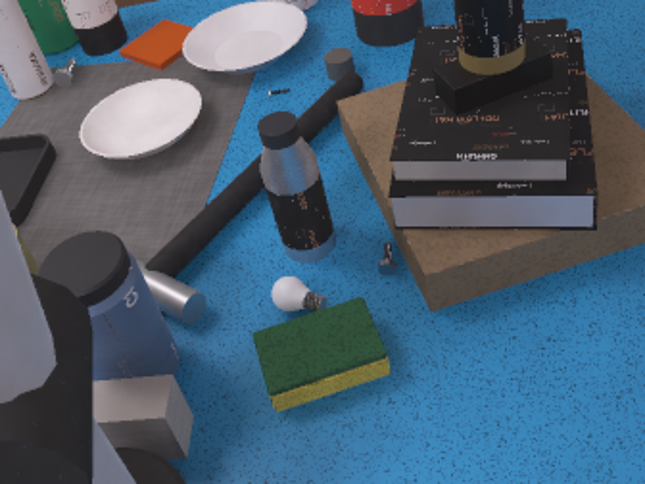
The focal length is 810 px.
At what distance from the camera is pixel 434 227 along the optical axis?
0.608 metres

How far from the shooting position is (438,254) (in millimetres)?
591

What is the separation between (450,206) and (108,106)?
433mm

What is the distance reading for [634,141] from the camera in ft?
2.086

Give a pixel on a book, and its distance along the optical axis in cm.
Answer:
[490,129], 59.0 cm

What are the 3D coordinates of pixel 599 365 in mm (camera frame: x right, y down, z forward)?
(183, 80, 554)

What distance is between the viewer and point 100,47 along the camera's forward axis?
968 millimetres

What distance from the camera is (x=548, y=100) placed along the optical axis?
60.1 centimetres

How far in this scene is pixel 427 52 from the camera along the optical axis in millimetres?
675

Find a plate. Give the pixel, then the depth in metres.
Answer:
(244, 37), 0.932 metres

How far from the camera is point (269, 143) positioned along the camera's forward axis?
0.587 meters

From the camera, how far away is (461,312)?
0.604m

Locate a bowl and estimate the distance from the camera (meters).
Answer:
(141,120), 0.850 meters

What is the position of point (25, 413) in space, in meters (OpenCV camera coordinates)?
(-0.128, 0.074, 0.351)
